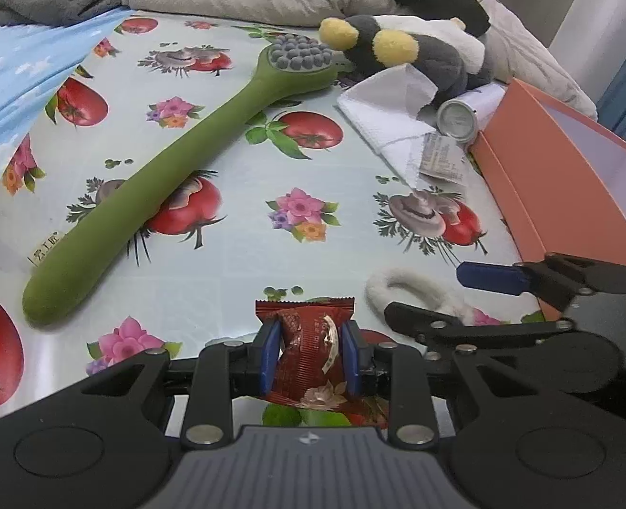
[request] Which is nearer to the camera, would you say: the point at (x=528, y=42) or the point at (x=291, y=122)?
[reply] The point at (x=291, y=122)
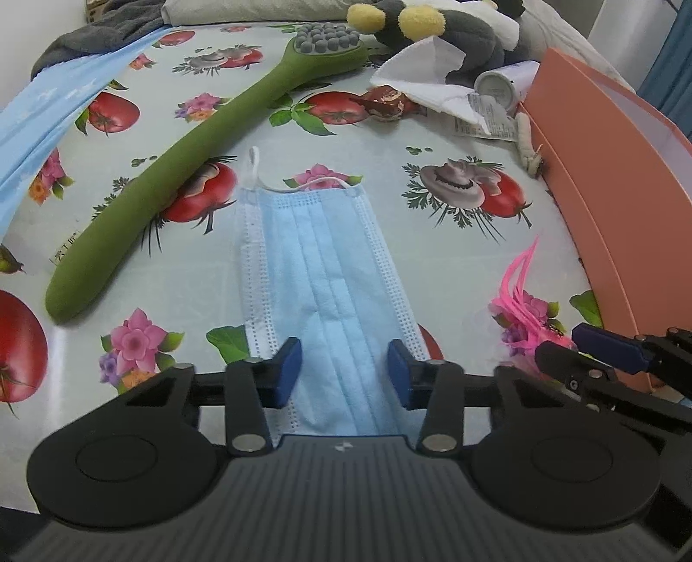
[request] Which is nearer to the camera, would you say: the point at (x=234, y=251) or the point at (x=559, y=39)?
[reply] The point at (x=234, y=251)
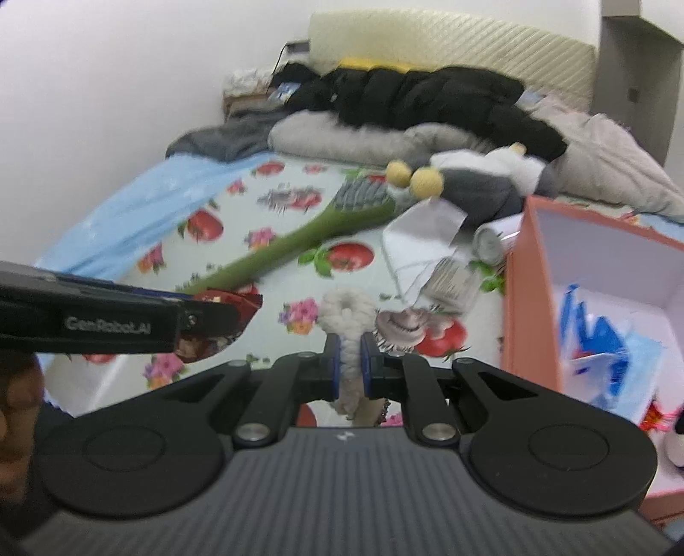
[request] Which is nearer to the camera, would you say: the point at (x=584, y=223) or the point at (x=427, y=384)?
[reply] The point at (x=427, y=384)
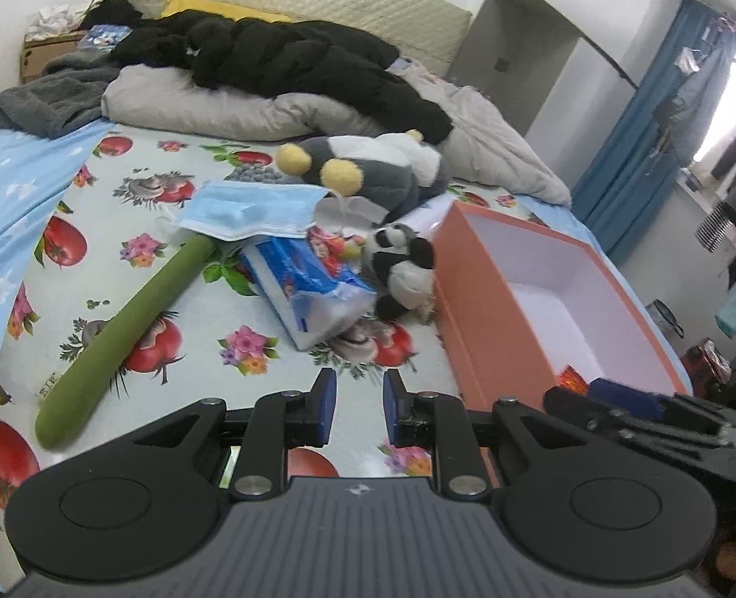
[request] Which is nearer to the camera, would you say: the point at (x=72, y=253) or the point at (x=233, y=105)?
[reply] The point at (x=72, y=253)
